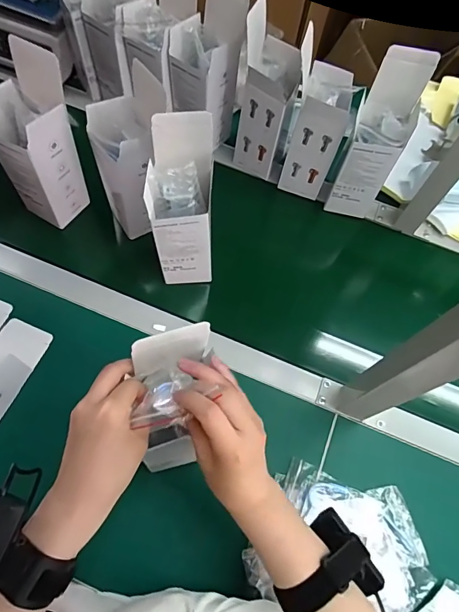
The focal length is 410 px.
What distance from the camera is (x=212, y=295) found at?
0.98 metres

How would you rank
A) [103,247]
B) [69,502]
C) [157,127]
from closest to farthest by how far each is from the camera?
[69,502], [157,127], [103,247]

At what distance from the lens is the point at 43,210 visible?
627mm

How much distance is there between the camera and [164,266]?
58.4 cm

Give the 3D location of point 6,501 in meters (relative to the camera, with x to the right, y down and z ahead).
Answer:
(-0.152, 0.133, 0.279)

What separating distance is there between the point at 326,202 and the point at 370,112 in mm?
161

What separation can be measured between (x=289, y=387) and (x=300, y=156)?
0.36 meters

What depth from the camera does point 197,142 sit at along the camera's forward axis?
466 mm

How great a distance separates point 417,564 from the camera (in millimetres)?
478

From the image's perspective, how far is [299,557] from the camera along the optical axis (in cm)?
32.5

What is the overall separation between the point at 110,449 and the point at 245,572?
0.27 meters

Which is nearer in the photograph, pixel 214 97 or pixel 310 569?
pixel 310 569

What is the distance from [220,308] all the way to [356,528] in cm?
62.2

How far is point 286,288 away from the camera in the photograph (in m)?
0.97

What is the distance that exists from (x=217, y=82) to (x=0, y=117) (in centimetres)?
30.3

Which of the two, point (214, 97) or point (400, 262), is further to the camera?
point (400, 262)

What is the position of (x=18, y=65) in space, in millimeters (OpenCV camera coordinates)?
(-255, -291, 494)

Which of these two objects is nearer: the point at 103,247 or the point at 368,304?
the point at 103,247

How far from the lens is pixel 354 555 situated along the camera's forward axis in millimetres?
334

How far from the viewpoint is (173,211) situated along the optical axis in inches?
20.43

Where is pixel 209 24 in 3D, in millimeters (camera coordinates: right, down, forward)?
(-30, -413, 601)

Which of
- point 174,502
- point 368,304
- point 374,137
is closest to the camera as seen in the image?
point 174,502

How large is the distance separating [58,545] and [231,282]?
0.72 metres
